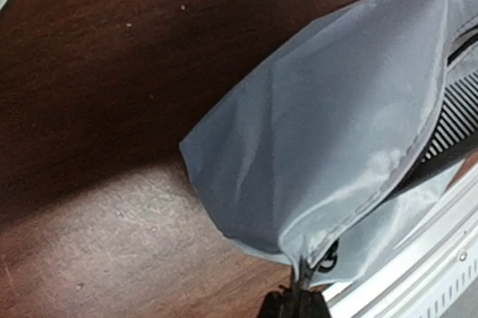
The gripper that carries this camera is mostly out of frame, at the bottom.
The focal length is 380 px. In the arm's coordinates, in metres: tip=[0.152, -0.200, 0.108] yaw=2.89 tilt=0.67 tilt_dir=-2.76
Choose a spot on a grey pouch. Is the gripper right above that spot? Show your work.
Grey pouch: at (296, 160)
Spot straight below the gripper: (182, 210)
Error right in the picture: about 0.008 m
Error up in the picture: about 0.039 m
Picture right, in the arm's axes = (cos(yaw), sin(yaw)) = (cos(2.89), sin(2.89)) = (-0.969, 0.249)
Picture up, in the arm's axes = (-sin(yaw), cos(yaw)) = (-0.249, -0.969)
Move = error right * picture right + error up * picture up = 0.008 * (-0.969, 0.249) + 0.039 * (-0.249, -0.969) = (-0.017, -0.036) m
New position = tip + move = (0.152, -0.200) + (-0.017, -0.036) = (0.135, -0.236) m
Distance to move = sqrt((-0.017)^2 + (-0.036)^2) = 0.040 m
Lined up (within 0.02 m)? 0.040 >= 0.02, so no
